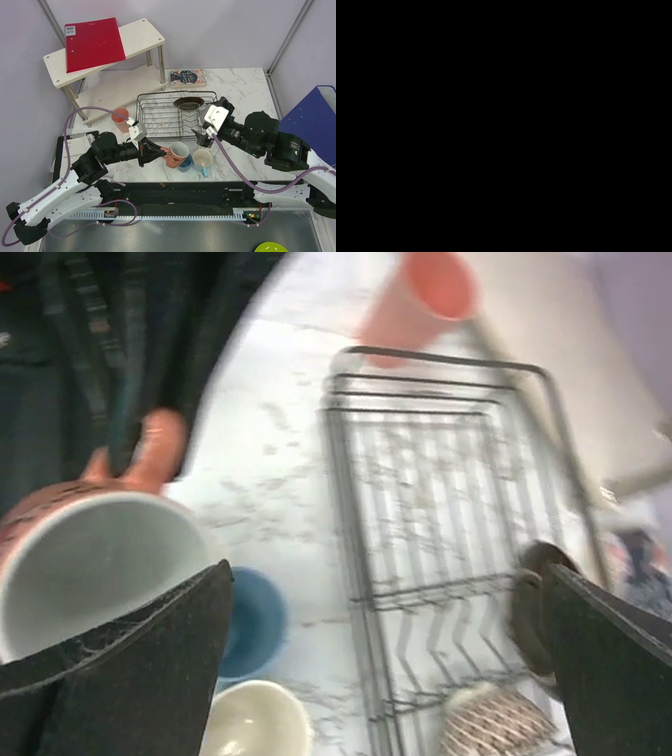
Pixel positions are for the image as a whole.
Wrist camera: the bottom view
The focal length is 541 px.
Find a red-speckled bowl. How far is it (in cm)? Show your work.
Location: (492, 728)
Opposite edges: (438, 744), (542, 710)
Span in pixels = sqrt((542 - 438)^2 + (744 - 710)^2) = 109 px
Physical span ≈ 9.2 cm
Distance from the camera = focal length * physical span / span in pixels = 541 * 9.2 / 109 = 45.7 cm
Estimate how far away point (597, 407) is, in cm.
67.8
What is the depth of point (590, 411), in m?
0.670
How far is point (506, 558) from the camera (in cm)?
63.1
